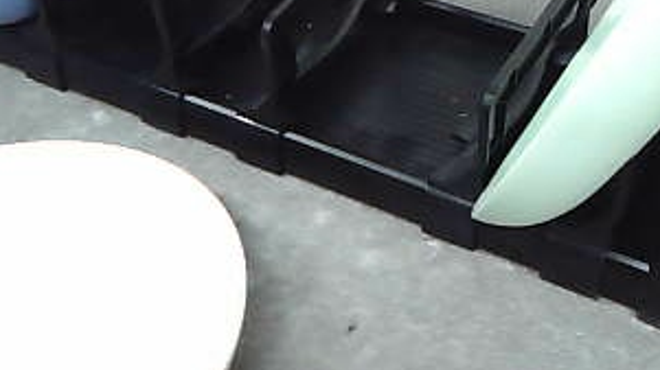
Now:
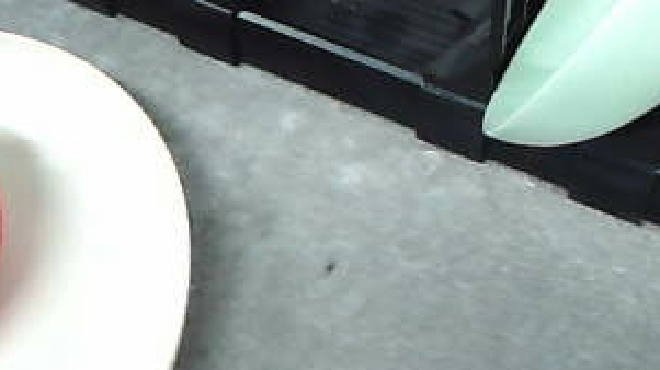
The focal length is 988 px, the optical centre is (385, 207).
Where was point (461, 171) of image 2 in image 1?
[456, 257]
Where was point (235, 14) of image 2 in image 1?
[282, 134]
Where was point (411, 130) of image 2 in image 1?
[417, 225]
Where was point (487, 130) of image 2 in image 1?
[473, 216]
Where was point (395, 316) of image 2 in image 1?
[402, 365]
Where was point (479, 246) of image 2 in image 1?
[469, 313]
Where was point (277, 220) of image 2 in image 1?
[310, 292]
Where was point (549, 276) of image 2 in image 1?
[524, 337]
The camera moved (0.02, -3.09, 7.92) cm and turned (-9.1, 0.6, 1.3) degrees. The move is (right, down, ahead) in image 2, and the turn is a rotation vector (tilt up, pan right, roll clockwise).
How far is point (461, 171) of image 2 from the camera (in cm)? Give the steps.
In image 1: (456, 257)
Lens distortion: small
With the camera's turn undone = (456, 257) rotated by (9.1, -0.6, -1.3) degrees = (445, 98)
Disparity in y = 98 − 171 = -73 px
Pixels from centre = 98 − 207 = -109 px
Depth = (focal length × move down − pixels from centre × move ahead) / disparity = (988 × (-3.09) − (-109) × 7.92) / (-73) = (-3052.92 − (-863.28)) / (-73) = -2189.64 / (-73) = 30.0 cm
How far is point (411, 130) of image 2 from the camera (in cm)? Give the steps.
In image 1: (417, 225)
Lens distortion: small
With the camera's turn undone = (417, 225) rotated by (9.1, -0.6, -1.3) degrees = (405, 67)
Disparity in y = 67 − 130 = -63 px
Pixels from centre = 67 − 207 = -140 px
Depth = (focal length × move down − pixels from centre × move ahead) / disparity = (988 × (-3.09) − (-140) × 7.92) / (-63) = (-3052.92 − (-1108.8)) / (-63) = -1944.12 / (-63) = 30.9 cm
